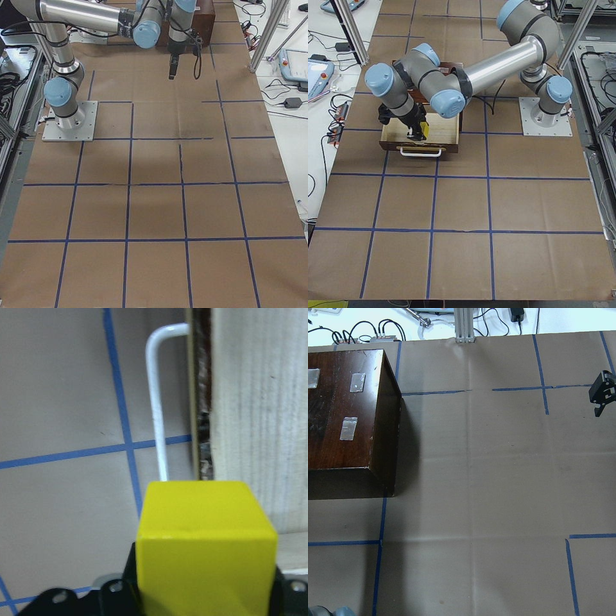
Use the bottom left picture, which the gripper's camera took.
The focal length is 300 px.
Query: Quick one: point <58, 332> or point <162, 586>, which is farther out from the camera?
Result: My answer is point <58, 332>.
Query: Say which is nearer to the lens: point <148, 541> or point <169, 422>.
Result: Should be point <148, 541>.
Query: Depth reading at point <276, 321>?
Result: I'd say 23.9 cm.
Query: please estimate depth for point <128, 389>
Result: Roughly 36.7 cm from the viewpoint.
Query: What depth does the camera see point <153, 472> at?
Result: It's roughly 41.1 cm from the lens.
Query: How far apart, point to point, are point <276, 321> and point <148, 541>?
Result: 22.1 cm or so.
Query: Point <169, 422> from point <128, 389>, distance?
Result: Straight line: 6.6 cm.
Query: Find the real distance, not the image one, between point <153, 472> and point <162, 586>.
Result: Roughly 30.1 cm in a straight line.
